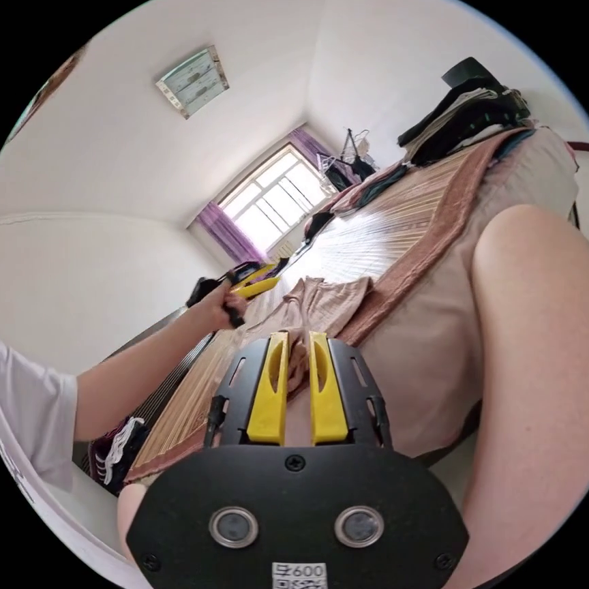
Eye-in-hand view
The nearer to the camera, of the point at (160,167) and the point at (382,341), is the point at (382,341).
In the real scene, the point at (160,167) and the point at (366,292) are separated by 3.32 m, point to point.
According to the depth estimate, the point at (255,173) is 3.91 m from the camera.
